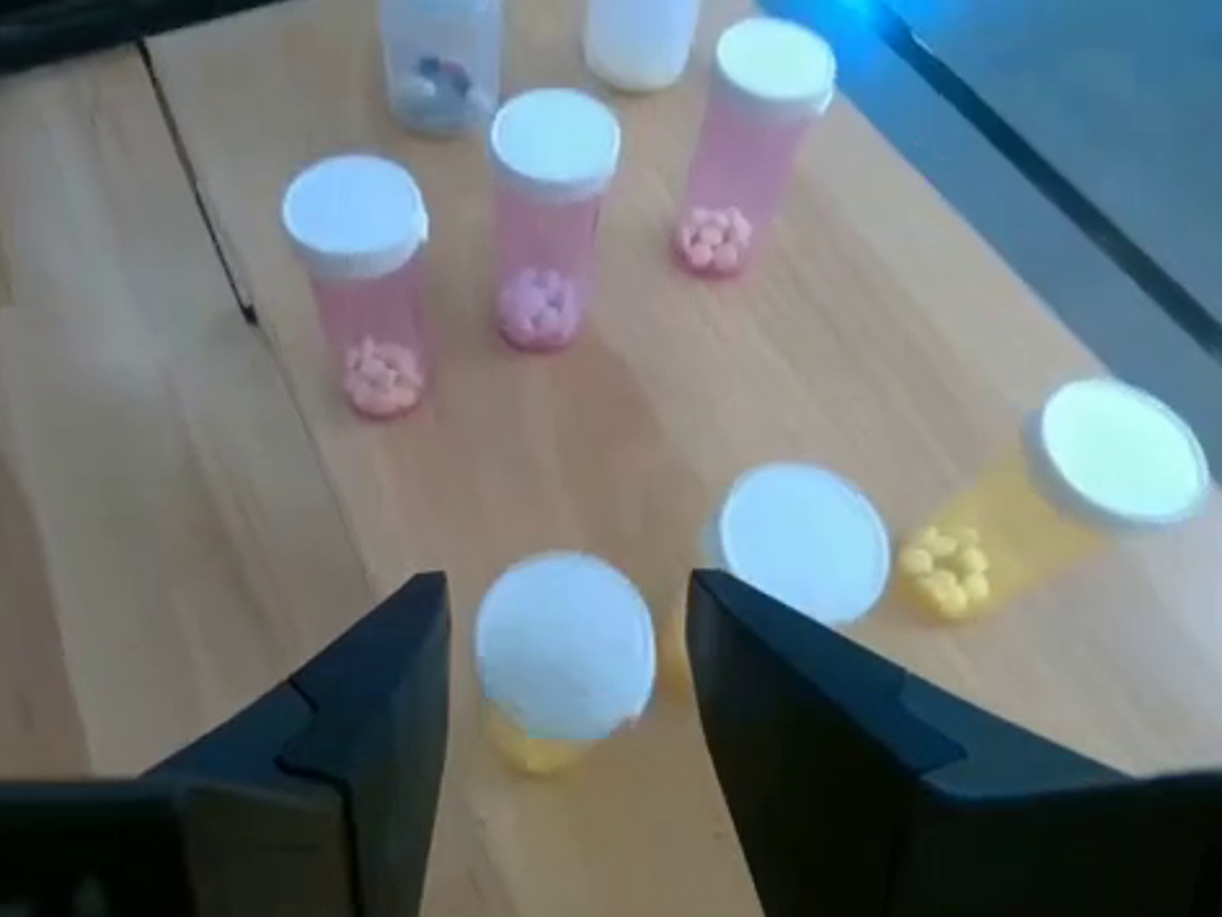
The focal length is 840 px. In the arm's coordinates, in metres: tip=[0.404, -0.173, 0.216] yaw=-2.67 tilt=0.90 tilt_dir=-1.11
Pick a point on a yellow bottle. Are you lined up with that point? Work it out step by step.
Yellow bottle: pixel (564, 665)
Spot straight below the gripper: (572, 643)
Error right in the picture ≈ -0.001 m
Error up in the picture ≈ -0.004 m
Picture right, in the arm's axes = (cos(yaw), sin(yaw)) = (cos(-2.67), sin(-2.67)) = (-0.891, -0.454)
Picture up, in the arm's axes = (-sin(yaw), cos(yaw)) = (0.454, -0.891)
Move = error right × picture right + error up × picture up = -0.001 × (-0.891, -0.454) + (-0.004) × (0.454, -0.891) = (-0.001, 0.004) m
Goal = tip + move = (0.404, -0.173) + (-0.001, 0.004) = (0.403, -0.169) m
Distance to move = √((-0.001)² + 0.004²) = 0.004 m
Lined up (within 0.02 m)? 0.004 < 0.02, so yes
